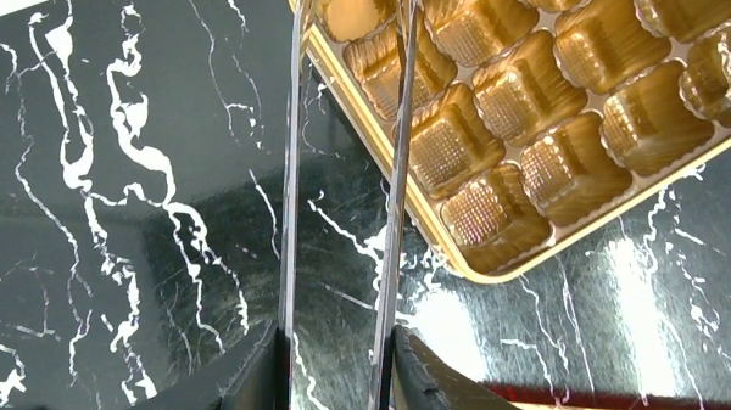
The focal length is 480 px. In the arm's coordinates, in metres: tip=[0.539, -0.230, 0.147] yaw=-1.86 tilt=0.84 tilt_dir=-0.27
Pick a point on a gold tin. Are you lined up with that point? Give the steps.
Gold tin: pixel (569, 95)
Where the gripper would land if lowered vertically: (345, 303)
Error right in the picture: about 0.108 m
Error up in the picture: about 0.105 m
Picture right, in the arm's axes = (cos(yaw), sin(yaw)) = (cos(-1.86), sin(-1.86)) = (-0.285, -0.958)
Picture up, in the arm's axes = (-sin(yaw), cos(yaw)) = (0.958, -0.285)
Move = error right * picture right + error up * picture up = 0.108 * (-0.285, -0.958) + 0.105 * (0.958, -0.285) = (0.070, -0.133) m
Goal = tip + move = (0.539, -0.230) + (0.070, -0.133) = (0.609, -0.363) m
Distance to move = sqrt(0.070^2 + (-0.133)^2) = 0.150 m
Lined up (within 0.02 m)? 0.150 >= 0.02, so no
